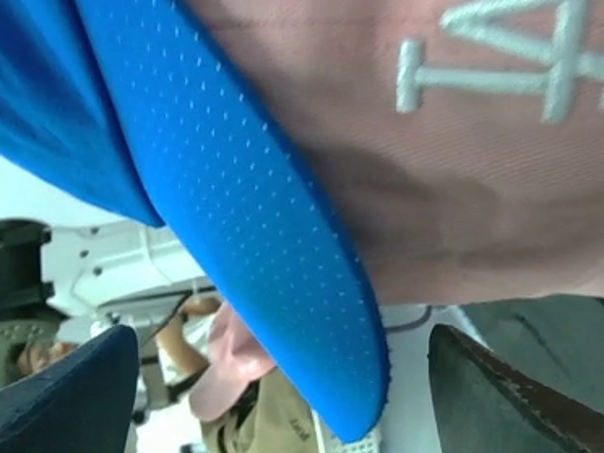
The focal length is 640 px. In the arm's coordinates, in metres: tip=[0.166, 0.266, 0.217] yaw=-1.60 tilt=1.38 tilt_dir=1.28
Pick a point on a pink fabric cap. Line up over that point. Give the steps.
Pink fabric cap: at (510, 179)
Where the gripper would land: (282, 335)
Error right in the image ≈ 0.016 m
Error up in the image ≈ 0.045 m
Image right, in the arm's axes = (cos(yaw), sin(yaw)) = (cos(-1.60), sin(-1.60)) = (-0.029, -1.000)
Image up, in the arm's axes = (-sin(yaw), cos(yaw)) = (1.000, -0.029)
Move = error right * image right + error up * image up = 0.016 * (-0.029, -1.000) + 0.045 * (1.000, -0.029) = (0.045, -0.017) m
Target = tip + move = (0.166, 0.266) + (0.045, -0.017) = (0.211, 0.249) m
Distance to move = sqrt(0.045^2 + (-0.017)^2) = 0.048 m
Lined up before moving (within 0.02 m)? 0.048 >= 0.02, so no
